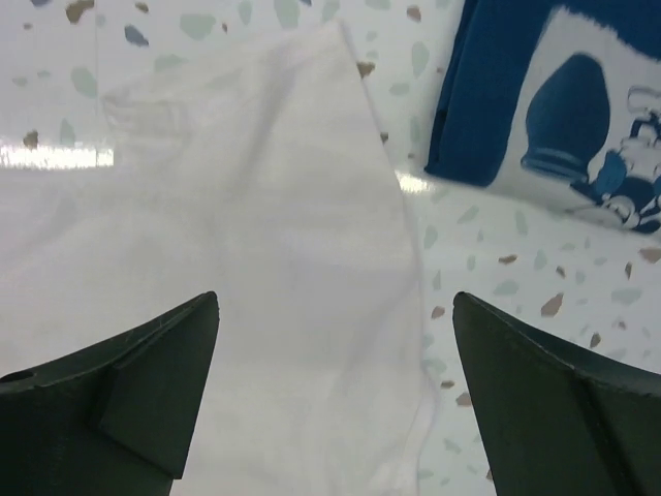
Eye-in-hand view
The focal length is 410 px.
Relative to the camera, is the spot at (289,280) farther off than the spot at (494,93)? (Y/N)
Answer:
Y.
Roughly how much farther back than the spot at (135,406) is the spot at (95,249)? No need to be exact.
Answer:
18 centimetres.
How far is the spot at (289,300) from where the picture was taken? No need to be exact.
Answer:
29 centimetres.
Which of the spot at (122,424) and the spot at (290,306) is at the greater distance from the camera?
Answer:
The spot at (290,306).
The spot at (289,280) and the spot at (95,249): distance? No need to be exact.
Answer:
13 centimetres.
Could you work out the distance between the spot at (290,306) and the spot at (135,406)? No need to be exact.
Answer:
20 centimetres.
